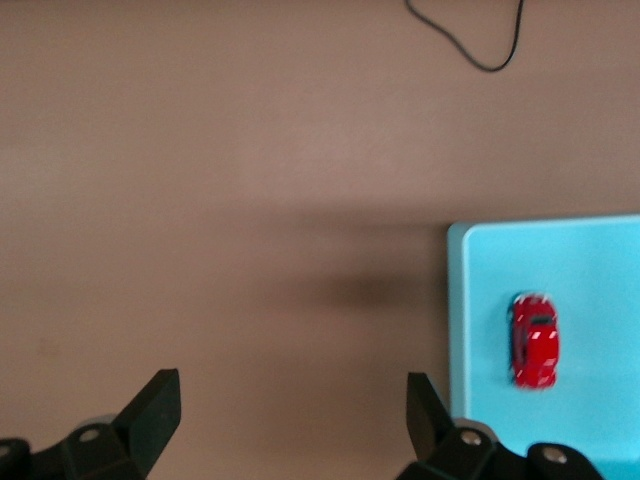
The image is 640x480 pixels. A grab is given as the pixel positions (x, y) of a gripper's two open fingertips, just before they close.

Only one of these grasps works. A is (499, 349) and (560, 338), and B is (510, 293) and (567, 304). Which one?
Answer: A

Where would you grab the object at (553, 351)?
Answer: [[495, 332], [564, 337]]

